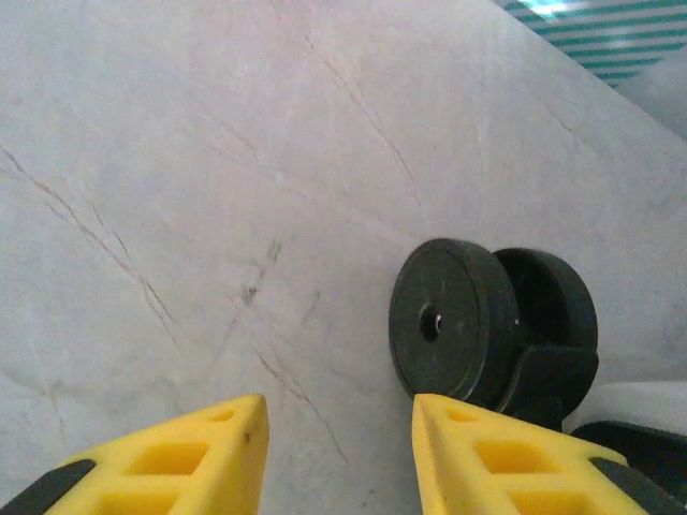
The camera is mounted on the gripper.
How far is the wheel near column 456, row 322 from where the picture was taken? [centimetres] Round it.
14 cm.
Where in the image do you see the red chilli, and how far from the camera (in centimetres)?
No red chilli in view, so I can't say.
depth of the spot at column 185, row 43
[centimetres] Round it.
16 cm.
